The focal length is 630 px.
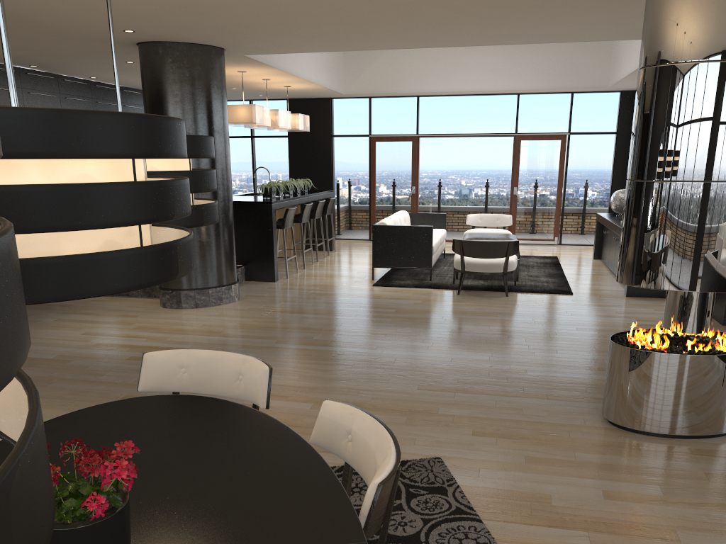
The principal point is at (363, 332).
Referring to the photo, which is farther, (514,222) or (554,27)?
(514,222)

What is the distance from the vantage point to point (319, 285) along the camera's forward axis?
8.19 m

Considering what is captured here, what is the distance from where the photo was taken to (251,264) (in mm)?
8436

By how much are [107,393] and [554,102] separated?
979 centimetres

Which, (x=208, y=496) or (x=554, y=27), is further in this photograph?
(x=554, y=27)

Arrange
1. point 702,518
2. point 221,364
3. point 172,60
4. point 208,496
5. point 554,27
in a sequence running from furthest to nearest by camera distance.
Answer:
1. point 172,60
2. point 554,27
3. point 702,518
4. point 221,364
5. point 208,496

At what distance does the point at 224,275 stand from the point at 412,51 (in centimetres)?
633

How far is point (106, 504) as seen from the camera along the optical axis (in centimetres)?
119

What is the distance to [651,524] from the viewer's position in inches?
112

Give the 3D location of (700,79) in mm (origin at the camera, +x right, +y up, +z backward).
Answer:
(1717, 1286, -3187)

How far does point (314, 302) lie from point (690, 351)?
4.43 meters

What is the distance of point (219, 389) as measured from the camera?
2.70 m

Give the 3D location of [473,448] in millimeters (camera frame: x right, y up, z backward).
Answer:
(637, -671, -3594)

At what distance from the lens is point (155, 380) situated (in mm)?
2705

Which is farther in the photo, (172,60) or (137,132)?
(172,60)

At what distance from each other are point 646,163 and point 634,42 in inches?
250

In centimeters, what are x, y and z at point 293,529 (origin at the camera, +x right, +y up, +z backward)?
(-16, -47, -147)

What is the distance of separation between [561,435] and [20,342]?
12.3 ft

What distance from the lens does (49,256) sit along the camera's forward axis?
0.93 meters

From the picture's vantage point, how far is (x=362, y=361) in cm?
514

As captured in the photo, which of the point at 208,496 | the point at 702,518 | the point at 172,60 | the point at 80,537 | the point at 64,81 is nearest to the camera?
the point at 80,537

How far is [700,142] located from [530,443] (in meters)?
1.86

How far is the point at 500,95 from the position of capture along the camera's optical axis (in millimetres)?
11471
